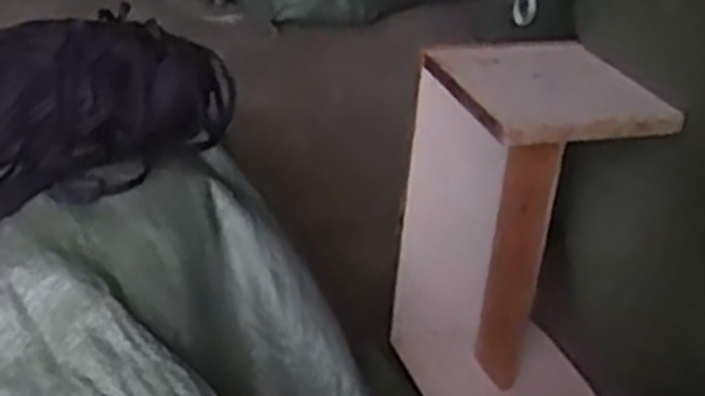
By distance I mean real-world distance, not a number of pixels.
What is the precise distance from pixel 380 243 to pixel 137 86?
0.73m

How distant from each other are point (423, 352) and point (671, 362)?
320 millimetres

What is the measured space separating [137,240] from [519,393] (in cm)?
61.3

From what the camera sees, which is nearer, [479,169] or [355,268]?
[479,169]

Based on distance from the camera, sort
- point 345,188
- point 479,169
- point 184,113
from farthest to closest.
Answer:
point 345,188 > point 479,169 > point 184,113

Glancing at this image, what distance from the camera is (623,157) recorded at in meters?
1.03

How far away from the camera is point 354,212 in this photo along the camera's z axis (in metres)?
1.49

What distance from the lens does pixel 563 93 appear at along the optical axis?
3.258 ft

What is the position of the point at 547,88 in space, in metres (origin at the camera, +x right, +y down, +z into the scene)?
(0.204, -0.115, 0.950)

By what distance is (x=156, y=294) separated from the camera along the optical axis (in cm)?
74.2

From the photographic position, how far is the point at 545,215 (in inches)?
41.05

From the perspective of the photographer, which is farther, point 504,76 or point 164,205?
point 504,76

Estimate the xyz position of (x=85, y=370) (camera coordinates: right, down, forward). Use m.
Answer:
(-0.186, 0.121, 0.667)

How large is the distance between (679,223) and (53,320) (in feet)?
2.14

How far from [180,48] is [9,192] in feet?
0.69

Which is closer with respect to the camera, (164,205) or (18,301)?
(18,301)

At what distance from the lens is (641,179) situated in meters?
1.02

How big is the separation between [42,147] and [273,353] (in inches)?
10.66

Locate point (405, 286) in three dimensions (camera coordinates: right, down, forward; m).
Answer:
(0.067, 0.110, 1.151)

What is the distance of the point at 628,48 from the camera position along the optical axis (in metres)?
0.93

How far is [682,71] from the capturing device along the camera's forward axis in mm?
882

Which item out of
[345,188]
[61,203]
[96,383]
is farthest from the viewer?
[345,188]

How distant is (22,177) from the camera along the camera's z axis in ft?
2.47
